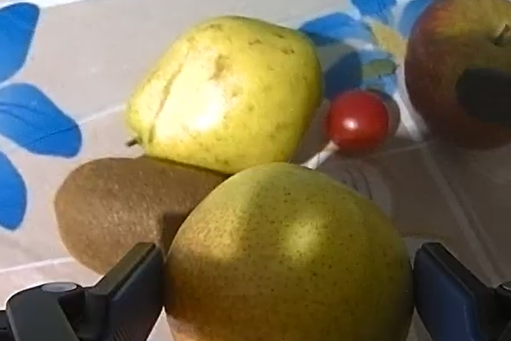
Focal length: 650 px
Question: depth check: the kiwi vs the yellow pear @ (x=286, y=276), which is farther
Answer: The kiwi.

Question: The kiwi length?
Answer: 56 mm.

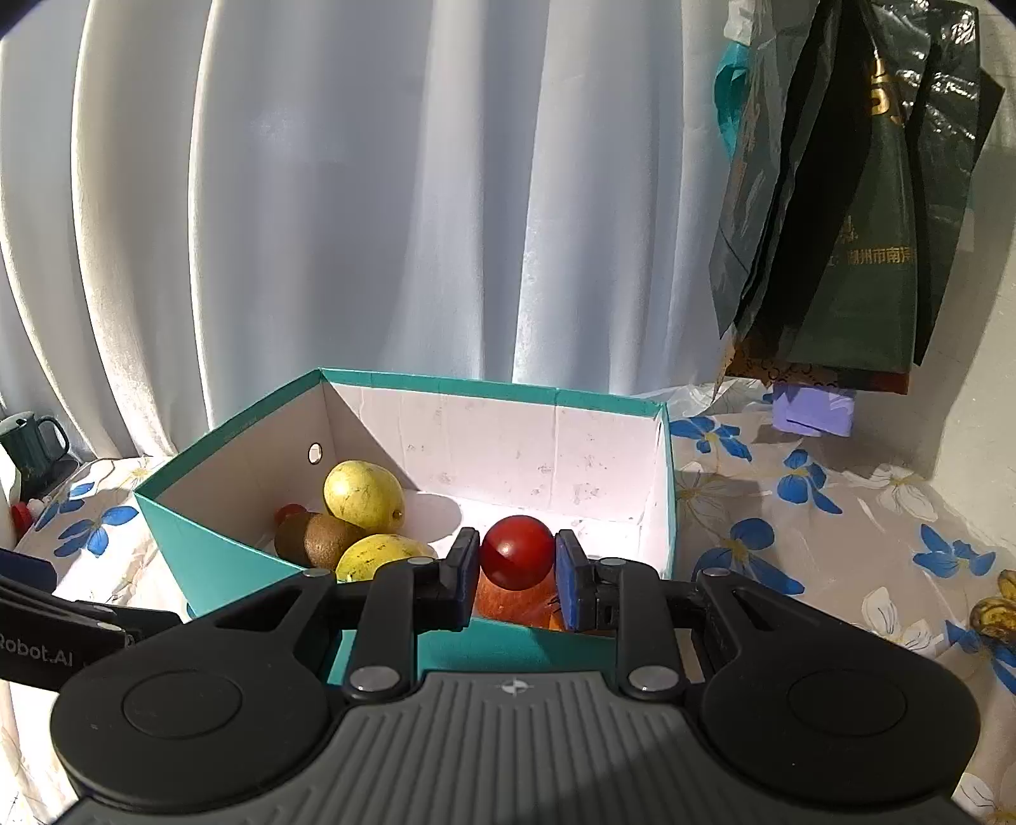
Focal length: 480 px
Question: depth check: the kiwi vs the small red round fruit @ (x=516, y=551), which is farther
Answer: The kiwi.

